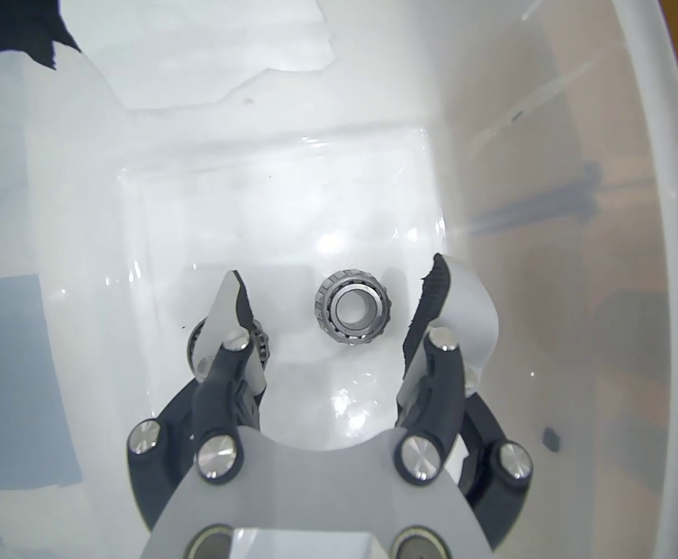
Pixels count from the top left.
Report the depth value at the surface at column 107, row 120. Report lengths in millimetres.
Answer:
Roughly 100 millimetres from the viewpoint.
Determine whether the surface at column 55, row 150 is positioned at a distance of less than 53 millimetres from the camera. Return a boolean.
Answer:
False
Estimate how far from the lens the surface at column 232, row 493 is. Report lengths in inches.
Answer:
Roughly 2.1 inches.
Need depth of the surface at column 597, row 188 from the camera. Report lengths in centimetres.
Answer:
It's 7.2 centimetres away.
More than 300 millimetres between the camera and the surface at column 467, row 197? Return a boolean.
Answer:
False
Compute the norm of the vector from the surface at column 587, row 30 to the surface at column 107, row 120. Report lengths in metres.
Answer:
About 0.165 metres, straight-line.
